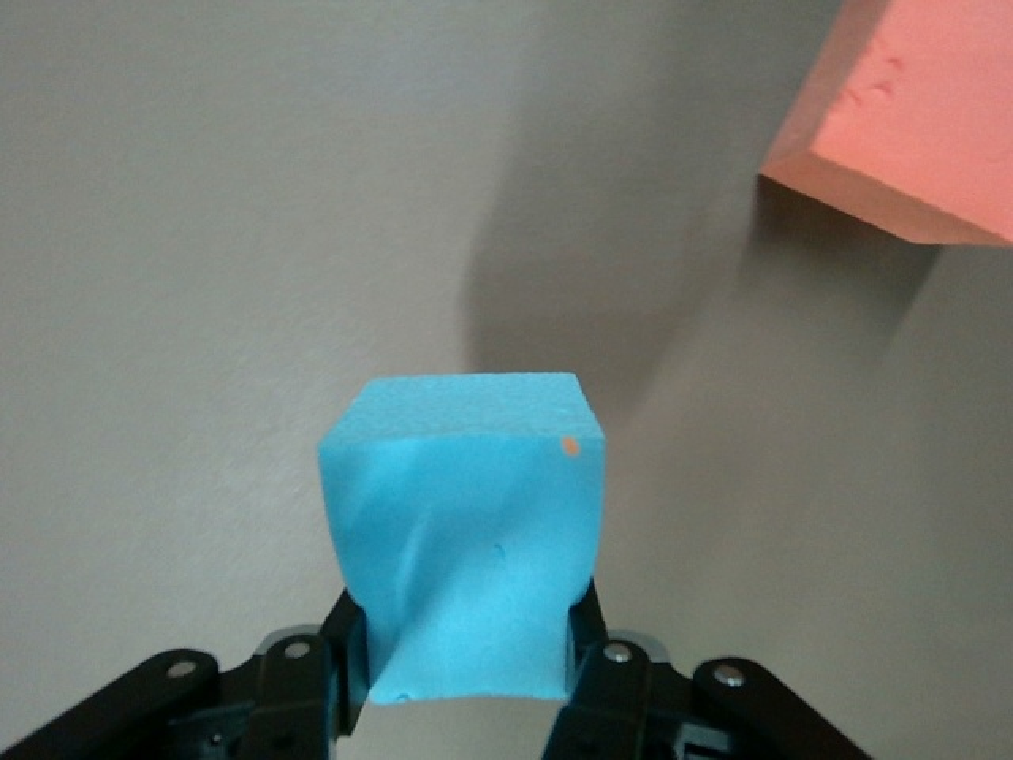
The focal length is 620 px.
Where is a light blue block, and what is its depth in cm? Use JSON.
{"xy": [462, 478], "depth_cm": 12.0}
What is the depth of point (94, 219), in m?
0.214
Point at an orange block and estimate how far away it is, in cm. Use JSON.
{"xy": [895, 135], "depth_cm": 15.2}
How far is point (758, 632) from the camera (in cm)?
27.0
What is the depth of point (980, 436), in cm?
24.3
